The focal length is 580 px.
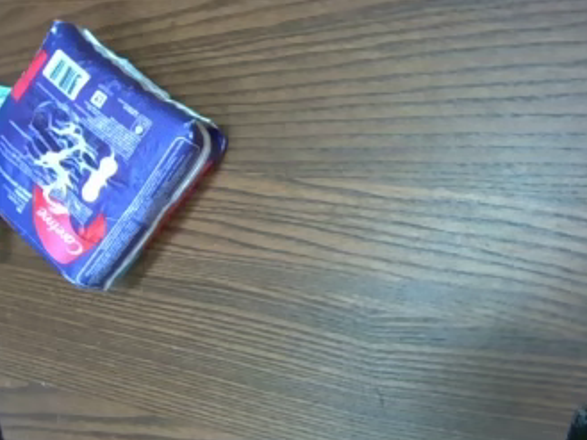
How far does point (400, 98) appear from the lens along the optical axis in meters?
0.34

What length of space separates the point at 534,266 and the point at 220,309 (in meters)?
0.19

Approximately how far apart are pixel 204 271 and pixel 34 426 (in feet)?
0.57

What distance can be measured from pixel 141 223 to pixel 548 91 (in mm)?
240

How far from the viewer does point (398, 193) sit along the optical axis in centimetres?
34.0

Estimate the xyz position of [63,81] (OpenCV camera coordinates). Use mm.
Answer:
(-141, -85, 351)

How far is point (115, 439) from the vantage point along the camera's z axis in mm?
385

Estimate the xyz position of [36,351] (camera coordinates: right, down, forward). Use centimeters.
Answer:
(-18.7, 9.6, 41.4)

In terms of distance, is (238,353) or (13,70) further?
(13,70)

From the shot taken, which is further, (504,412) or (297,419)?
(297,419)

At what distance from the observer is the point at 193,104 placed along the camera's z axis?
390 millimetres

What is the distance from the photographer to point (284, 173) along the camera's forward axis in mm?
364

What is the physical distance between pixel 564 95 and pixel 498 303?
0.12 metres

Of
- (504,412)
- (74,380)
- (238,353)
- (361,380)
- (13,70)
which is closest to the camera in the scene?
(504,412)

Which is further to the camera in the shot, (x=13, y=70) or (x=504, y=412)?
(x=13, y=70)

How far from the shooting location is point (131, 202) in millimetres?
329

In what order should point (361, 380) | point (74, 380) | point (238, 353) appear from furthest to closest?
point (74, 380)
point (238, 353)
point (361, 380)

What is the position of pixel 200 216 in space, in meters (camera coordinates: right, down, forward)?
(-0.061, -0.002, 0.380)

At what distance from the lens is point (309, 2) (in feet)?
1.21

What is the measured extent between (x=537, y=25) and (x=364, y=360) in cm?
21.2

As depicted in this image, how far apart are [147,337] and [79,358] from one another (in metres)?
0.06

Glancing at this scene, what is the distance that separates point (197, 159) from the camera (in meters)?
0.34

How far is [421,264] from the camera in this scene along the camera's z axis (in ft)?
1.09
